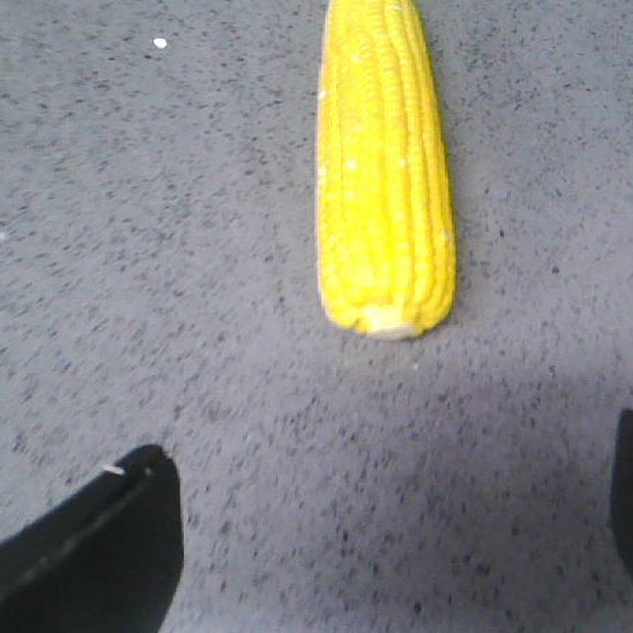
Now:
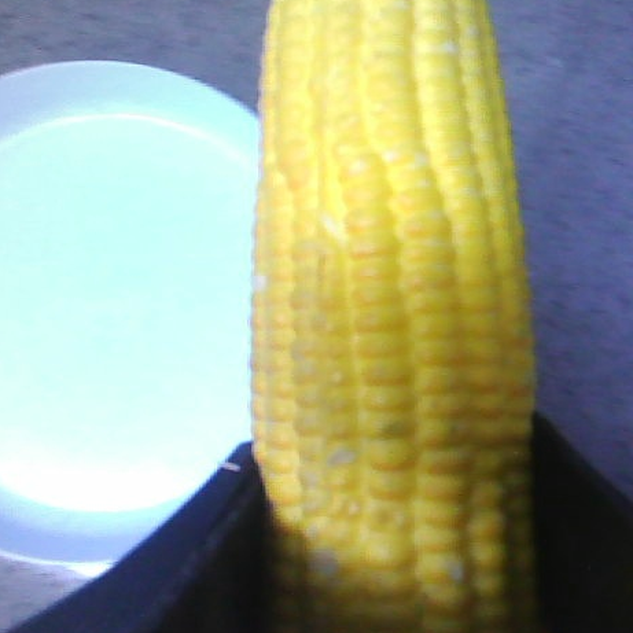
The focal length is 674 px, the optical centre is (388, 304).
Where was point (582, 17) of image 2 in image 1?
out of view
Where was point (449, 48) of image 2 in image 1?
moved
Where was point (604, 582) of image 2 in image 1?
on the gripper
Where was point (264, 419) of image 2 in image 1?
moved
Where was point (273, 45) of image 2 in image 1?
moved
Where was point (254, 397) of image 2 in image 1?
moved
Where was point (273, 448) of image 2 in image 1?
moved
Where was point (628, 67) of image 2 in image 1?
out of view
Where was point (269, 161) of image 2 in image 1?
moved
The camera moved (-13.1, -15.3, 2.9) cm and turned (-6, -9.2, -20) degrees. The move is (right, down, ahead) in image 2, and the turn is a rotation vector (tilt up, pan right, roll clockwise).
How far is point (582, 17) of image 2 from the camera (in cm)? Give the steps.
In image 1: out of view, so can't triangulate
Depth ≈ 30.3 cm
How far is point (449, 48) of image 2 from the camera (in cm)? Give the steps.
In image 1: it moved, so can't triangulate
Depth ≈ 10.0 cm
